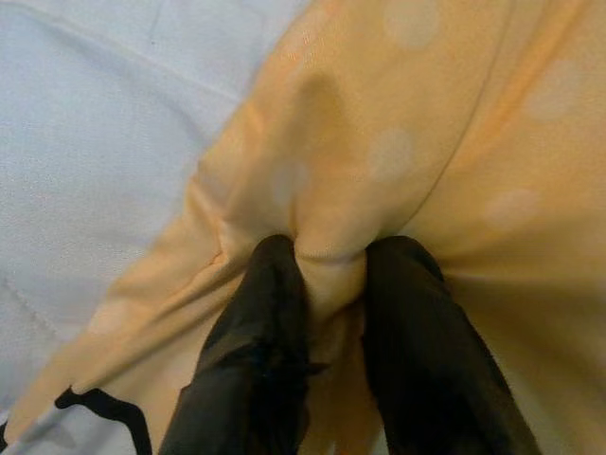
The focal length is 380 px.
In this image, the depth of pixel (350, 312) is roughly 3.3 inches.
In this image, the depth of pixel (453, 166) is roughly 3.0 inches.
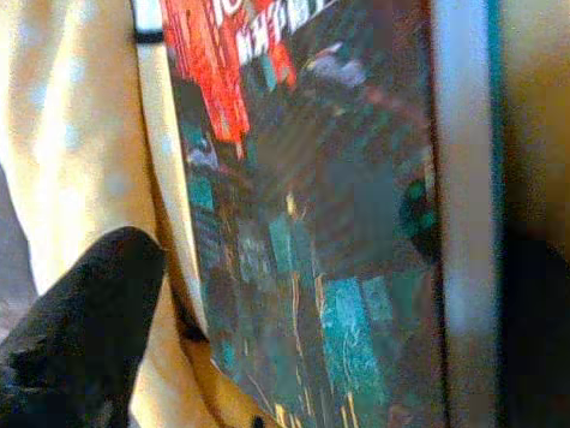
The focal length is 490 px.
In this image, the depth of pixel (245, 311) is roughly 6.3 inches.
In this image, the depth of pixel (120, 400) is roughly 2.8 inches.
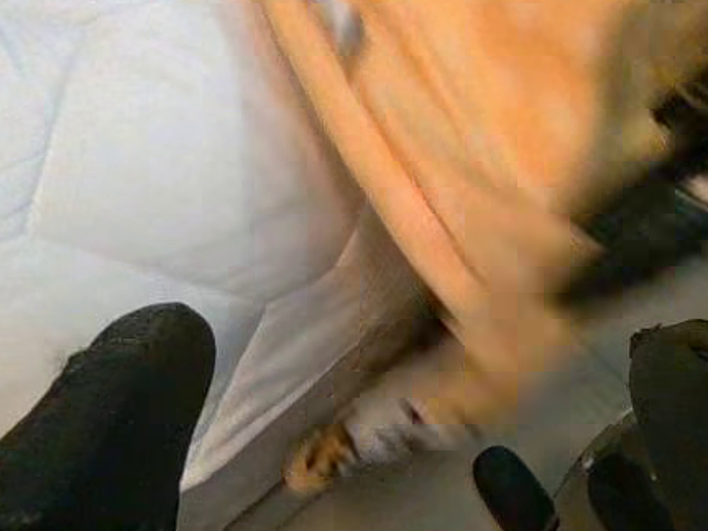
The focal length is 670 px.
In this image, the depth of pixel (245, 12) is roughly 10.0 inches.
In this image, the depth of pixel (204, 137) is roughly 9.4 inches.
